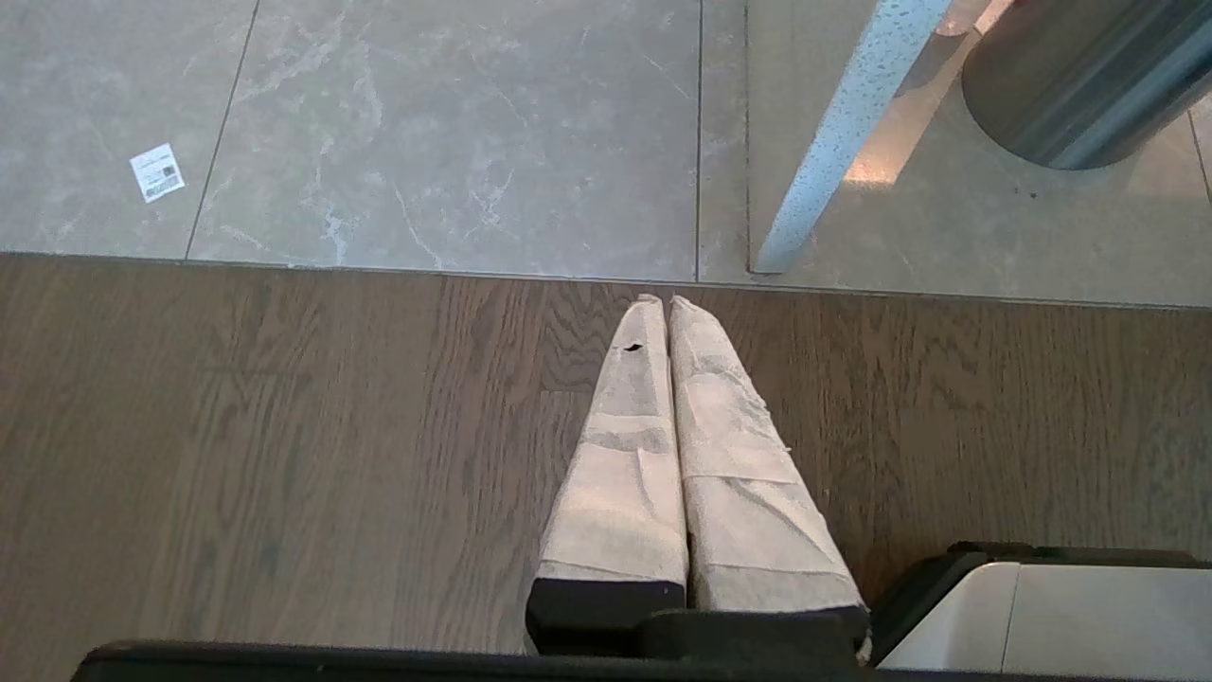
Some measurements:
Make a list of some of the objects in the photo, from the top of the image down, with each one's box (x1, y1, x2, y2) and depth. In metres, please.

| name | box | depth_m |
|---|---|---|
| dark metal cylinder | [962, 0, 1212, 170] | 0.682 |
| white paper sticker | [130, 143, 185, 203] | 0.798 |

